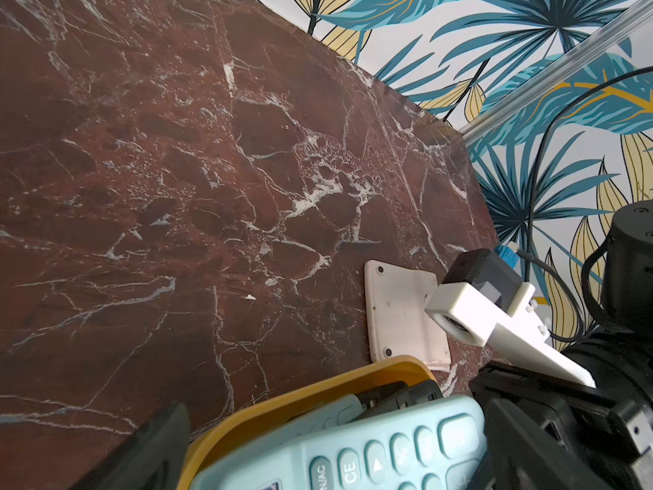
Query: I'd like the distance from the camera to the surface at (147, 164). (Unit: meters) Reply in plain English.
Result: The depth of the surface at (147, 164) is 0.269 m.
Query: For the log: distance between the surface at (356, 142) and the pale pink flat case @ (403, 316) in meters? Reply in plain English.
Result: A string stretched from the surface at (356, 142) to the pale pink flat case @ (403, 316) would measure 0.258 m.
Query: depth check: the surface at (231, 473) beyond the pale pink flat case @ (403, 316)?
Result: No
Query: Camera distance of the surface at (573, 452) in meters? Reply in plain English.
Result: Relative to the camera, the surface at (573, 452) sits at a depth of 0.154 m.
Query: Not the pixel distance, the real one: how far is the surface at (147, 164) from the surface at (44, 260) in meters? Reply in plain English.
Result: Measured in 3D, the distance from the surface at (147, 164) to the surface at (44, 260) is 0.101 m.
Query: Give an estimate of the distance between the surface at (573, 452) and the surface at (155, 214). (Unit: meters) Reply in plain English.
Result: The vector from the surface at (573, 452) to the surface at (155, 214) has a length of 0.308 m.
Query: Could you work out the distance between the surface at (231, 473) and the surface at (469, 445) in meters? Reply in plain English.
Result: Measured in 3D, the distance from the surface at (231, 473) to the surface at (469, 445) is 0.123 m.
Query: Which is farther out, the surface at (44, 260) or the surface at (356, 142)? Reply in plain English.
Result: Comparing how far the surface at (44, 260) and the surface at (356, 142) are from the camera, the farther is the surface at (356, 142).
